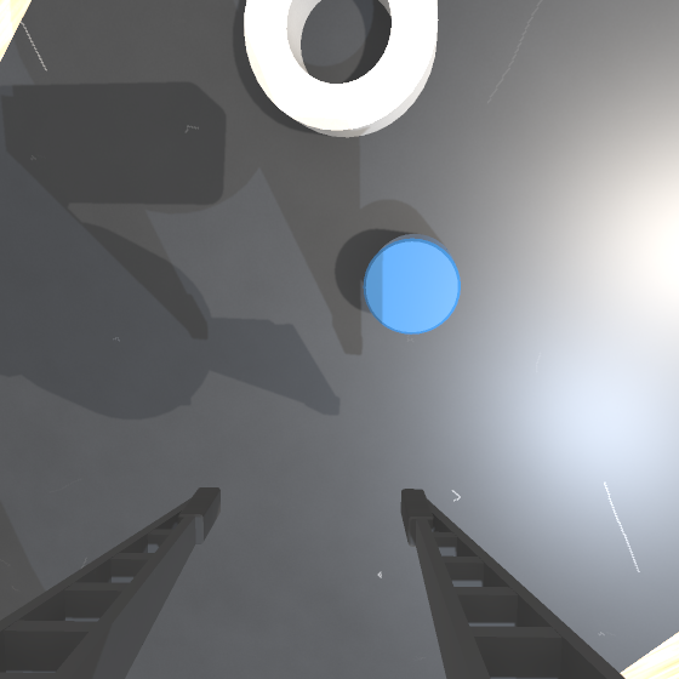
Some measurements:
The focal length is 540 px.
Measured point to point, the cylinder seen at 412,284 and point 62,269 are 0.143 meters apart.
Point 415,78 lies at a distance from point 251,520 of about 0.182 meters.
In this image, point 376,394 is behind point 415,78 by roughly 0.047 meters.
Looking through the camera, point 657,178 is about 0.175 meters away.
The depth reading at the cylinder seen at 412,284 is 0.169 meters.
